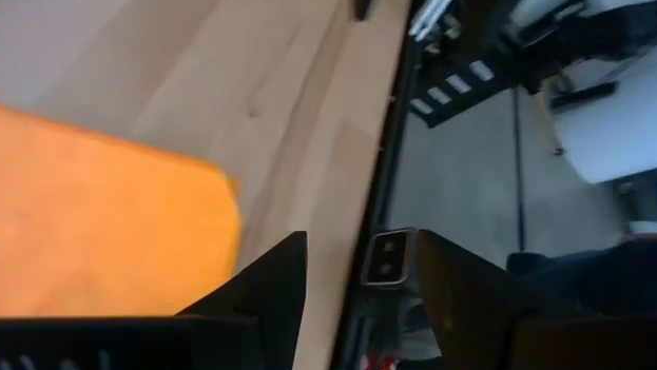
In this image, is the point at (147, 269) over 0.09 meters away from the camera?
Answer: yep
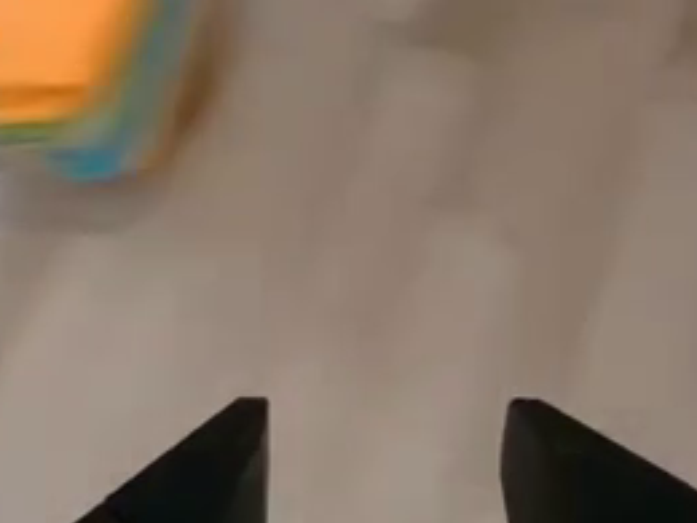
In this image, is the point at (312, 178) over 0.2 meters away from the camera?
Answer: yep
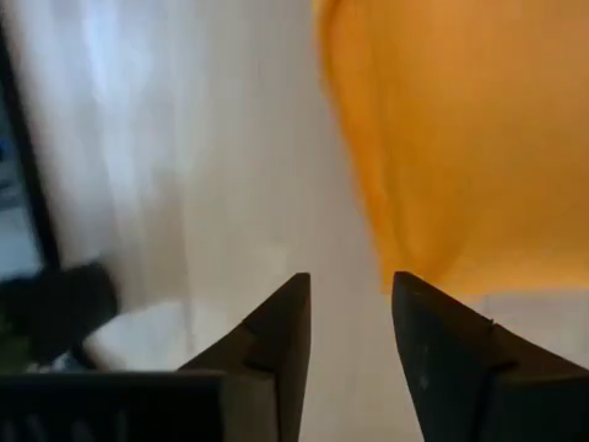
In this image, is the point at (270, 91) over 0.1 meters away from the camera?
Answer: yep
